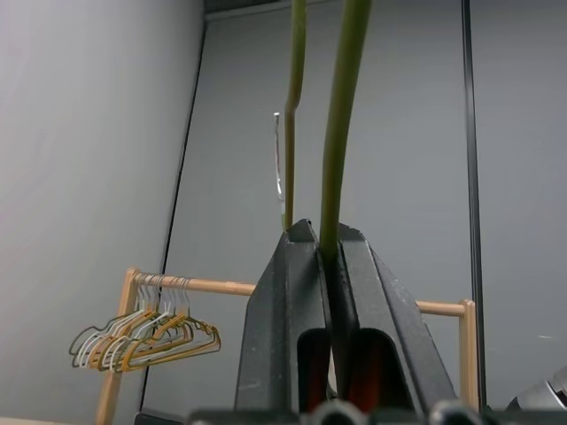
**Question:** From the camera's viewpoint, is the surface at <285, 305> closer in than the surface at <158, 342>? Yes or no?
**Answer:** yes

**Question:** Is the distance from the camera to the surface at <182, 327> smaller than the distance from the camera to the surface at <110, 332>? Yes or no?
**Answer:** no

**Question:** I want the one farther from the camera, the surface at <395, 293> or the surface at <474, 268>.
**Answer:** the surface at <474, 268>

**Question:** depth of the surface at <129, 288>
**Answer:** 76.4 cm

**Question:** how far the surface at <110, 332> from the surface at <285, 305>
**Answer:** 74.2 cm

**Question:** I'd like to know the distance between the surface at <182, 327> and the surface at <474, 268>.
**Answer:** 90.5 cm

**Question:** Please estimate how far the surface at <395, 293> lies from the surface at <158, 342>.
**Answer:** 76.7 cm

